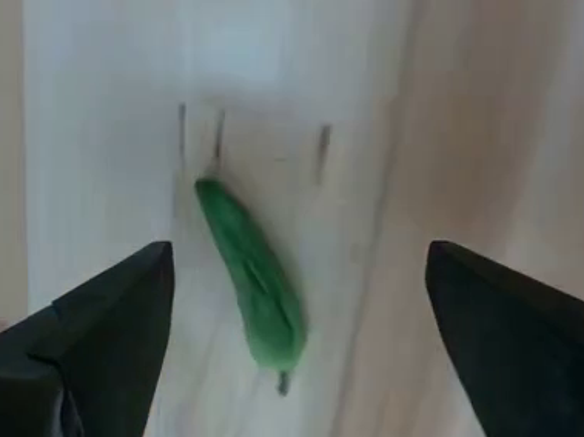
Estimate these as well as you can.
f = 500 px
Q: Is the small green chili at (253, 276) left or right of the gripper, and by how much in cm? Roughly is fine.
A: left 1cm
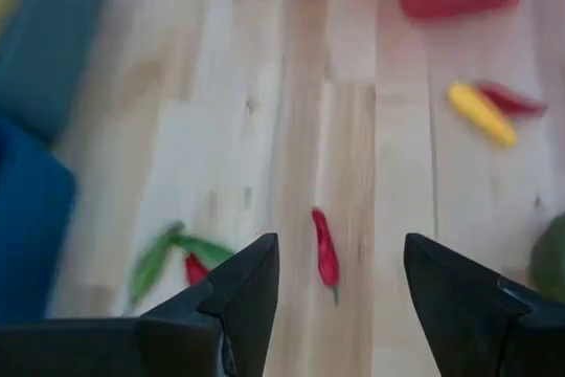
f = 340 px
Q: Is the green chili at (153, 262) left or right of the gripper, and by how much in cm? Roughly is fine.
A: left 12cm
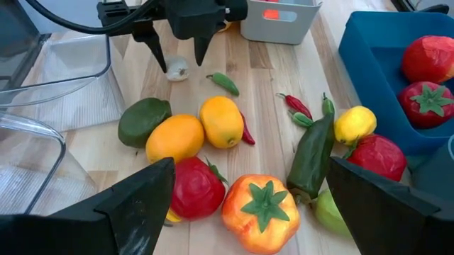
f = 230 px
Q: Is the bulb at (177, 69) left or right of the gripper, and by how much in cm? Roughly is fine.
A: left 9cm
